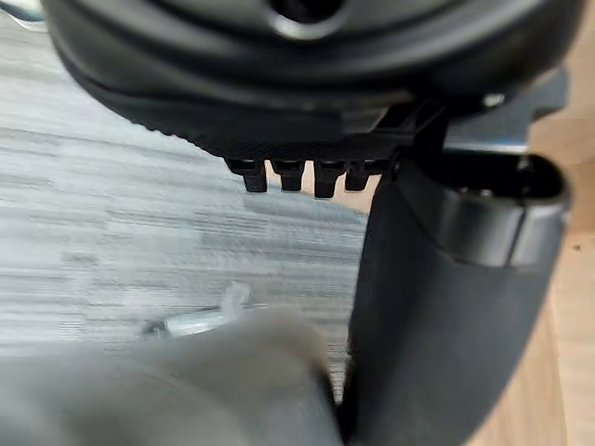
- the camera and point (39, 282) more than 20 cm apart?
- Yes
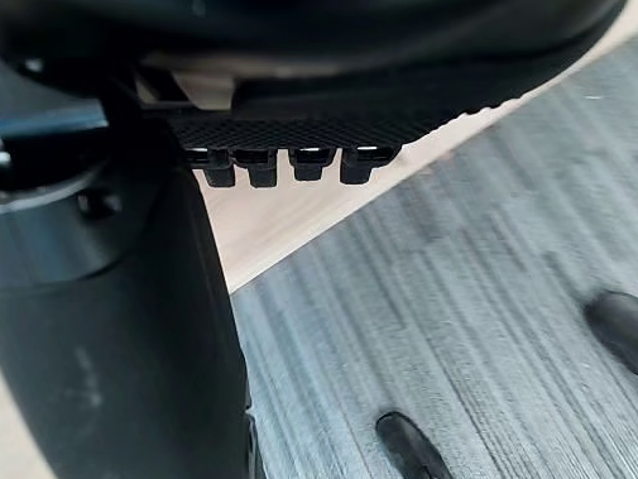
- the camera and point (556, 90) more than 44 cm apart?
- Yes
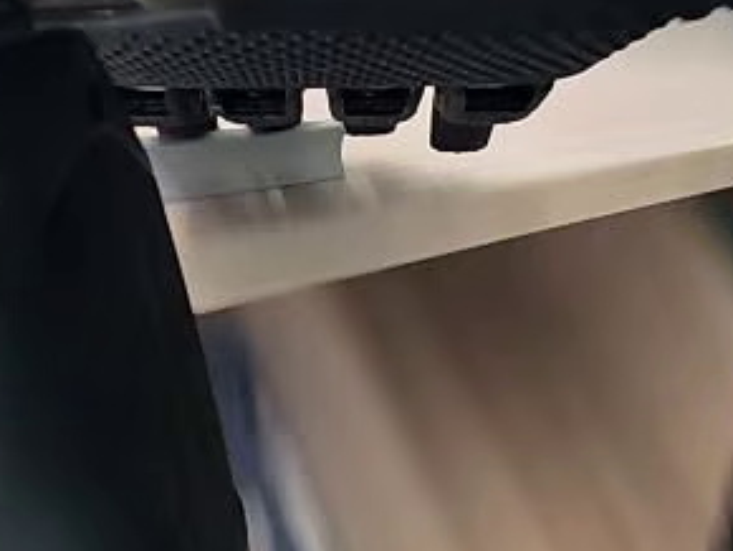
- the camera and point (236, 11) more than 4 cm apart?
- Yes
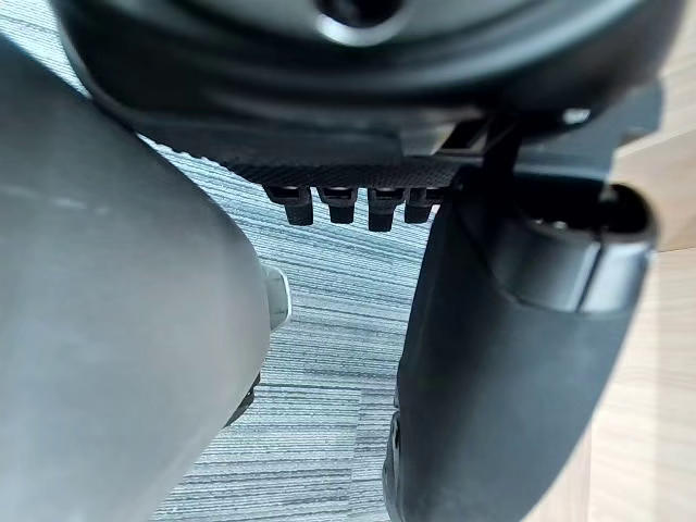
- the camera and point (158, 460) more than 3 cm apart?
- Yes
